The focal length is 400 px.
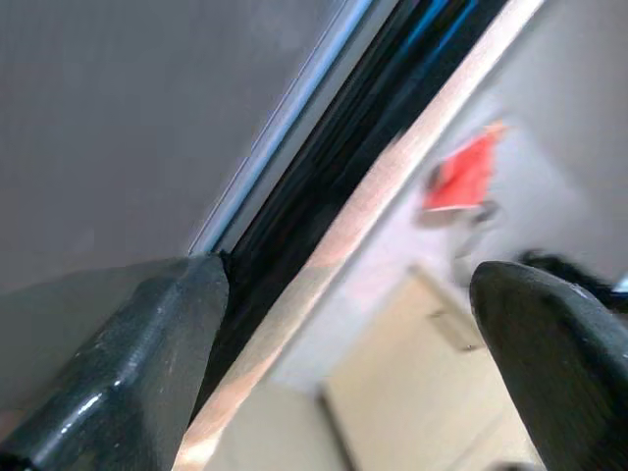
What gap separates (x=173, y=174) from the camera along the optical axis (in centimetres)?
9.7

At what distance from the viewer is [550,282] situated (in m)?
0.075

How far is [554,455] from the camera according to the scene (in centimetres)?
6.7

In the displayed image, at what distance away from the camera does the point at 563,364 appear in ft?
0.213

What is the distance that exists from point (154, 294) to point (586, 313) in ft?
0.236

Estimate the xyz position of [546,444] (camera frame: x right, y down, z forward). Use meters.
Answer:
(0.041, 0.037, 0.070)

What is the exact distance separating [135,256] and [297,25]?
2.64 inches

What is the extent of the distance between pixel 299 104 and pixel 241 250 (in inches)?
1.43

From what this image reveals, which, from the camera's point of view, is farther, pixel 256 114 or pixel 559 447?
pixel 256 114

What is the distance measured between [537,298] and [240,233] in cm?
6.5

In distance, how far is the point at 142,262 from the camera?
0.098 metres

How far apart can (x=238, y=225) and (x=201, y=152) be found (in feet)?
0.064

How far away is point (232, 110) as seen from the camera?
93mm

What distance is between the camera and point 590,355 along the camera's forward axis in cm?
6.0

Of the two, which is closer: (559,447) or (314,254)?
(559,447)

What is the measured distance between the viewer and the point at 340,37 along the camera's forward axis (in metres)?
0.087

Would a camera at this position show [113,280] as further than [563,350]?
Yes

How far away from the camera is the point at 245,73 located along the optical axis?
0.092m

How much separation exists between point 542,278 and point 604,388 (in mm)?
26

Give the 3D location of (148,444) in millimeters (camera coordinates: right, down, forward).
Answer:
(-26, 33, 62)

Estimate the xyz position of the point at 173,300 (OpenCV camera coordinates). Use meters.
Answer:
(-0.024, 0.011, 0.066)
